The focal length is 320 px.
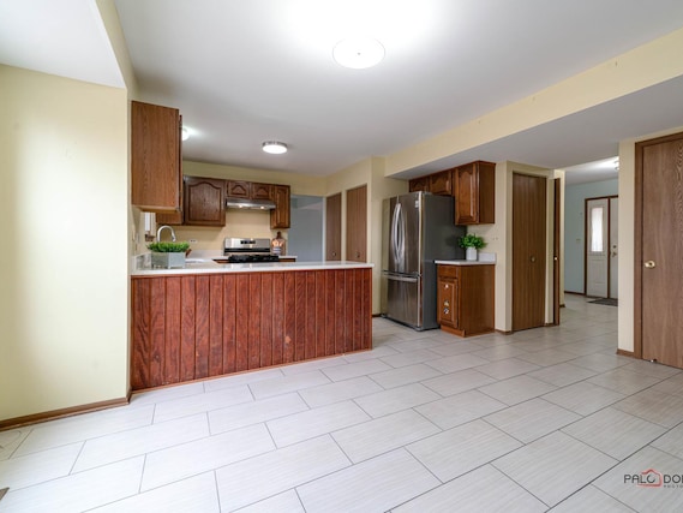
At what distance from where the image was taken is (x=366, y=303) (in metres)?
3.42

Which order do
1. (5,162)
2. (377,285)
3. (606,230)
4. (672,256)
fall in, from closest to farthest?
1. (5,162)
2. (672,256)
3. (377,285)
4. (606,230)

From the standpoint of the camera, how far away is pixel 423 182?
4955 mm

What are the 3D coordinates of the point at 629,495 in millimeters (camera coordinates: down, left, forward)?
(1068, -1289, 1371)

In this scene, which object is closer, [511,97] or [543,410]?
[543,410]

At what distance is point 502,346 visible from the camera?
3.54 metres

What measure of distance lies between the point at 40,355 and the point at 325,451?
190cm

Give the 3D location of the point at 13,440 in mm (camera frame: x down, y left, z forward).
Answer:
(1044, 1858, 1902)

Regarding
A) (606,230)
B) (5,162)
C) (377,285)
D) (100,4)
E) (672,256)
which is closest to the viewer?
(100,4)

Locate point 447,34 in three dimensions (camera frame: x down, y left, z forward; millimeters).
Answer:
(-1445, -690, 2049)

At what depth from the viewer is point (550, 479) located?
4.85ft

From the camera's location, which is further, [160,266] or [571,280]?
[571,280]

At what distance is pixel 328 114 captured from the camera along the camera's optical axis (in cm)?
337

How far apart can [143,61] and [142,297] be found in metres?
1.78

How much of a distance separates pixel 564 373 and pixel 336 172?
471 centimetres

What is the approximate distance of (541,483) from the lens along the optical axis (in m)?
1.46

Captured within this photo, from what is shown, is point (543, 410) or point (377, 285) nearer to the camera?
point (543, 410)

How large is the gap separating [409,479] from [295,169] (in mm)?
5325

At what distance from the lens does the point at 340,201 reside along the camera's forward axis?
19.8 ft

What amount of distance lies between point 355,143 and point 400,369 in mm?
2938

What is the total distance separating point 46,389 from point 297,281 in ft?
6.03

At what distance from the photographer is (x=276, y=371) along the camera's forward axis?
2.88 m

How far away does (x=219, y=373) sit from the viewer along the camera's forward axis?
9.08 ft
